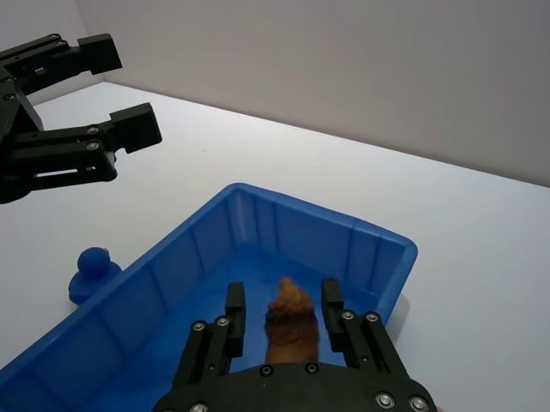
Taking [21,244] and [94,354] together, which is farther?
[21,244]

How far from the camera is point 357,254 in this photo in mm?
286

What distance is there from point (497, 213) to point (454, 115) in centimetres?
13.9

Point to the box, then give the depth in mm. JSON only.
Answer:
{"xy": [301, 235], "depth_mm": 311}

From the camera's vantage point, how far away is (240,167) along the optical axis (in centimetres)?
48.4

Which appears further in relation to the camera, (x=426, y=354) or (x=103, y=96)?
(x=103, y=96)

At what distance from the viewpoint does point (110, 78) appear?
78.8 centimetres

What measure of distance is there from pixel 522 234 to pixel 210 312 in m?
0.332

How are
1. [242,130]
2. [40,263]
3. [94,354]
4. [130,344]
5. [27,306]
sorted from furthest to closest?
[242,130] > [40,263] > [27,306] > [130,344] > [94,354]

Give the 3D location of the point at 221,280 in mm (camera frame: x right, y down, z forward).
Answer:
(-50, 71, 323)

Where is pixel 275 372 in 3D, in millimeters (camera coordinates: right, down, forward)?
(1, 54, 109)

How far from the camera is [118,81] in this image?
78.3 centimetres

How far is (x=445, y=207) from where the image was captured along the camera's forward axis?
39.7 cm

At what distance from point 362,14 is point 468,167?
0.251 m

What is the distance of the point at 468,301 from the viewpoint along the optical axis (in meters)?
0.297

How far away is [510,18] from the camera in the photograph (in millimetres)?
356

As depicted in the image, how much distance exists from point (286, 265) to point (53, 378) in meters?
0.202

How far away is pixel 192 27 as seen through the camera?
0.583 metres

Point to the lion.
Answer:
(290, 330)
